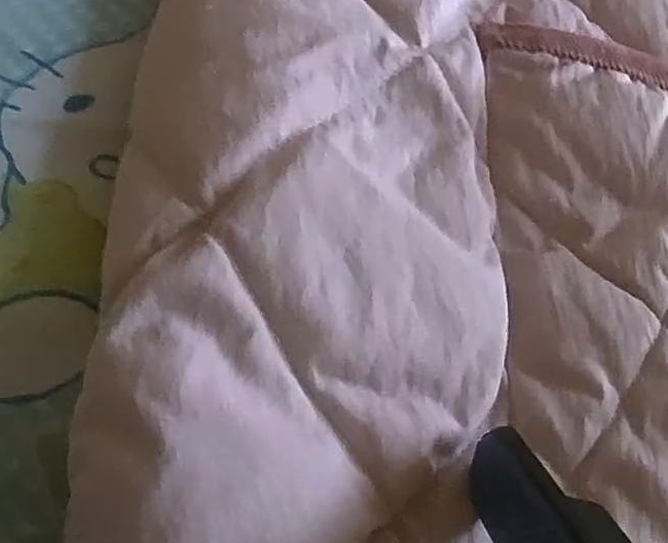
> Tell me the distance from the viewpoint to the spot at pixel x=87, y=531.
3.5 in
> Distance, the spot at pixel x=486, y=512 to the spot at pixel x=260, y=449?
1.7 in
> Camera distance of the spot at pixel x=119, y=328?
4.1 in
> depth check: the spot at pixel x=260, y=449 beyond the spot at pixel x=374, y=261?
no
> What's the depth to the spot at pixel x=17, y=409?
4.7 in
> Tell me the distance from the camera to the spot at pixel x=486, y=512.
4.2 in
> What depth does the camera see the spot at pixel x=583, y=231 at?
5.5 in
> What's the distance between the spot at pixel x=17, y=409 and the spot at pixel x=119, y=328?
1.5 in
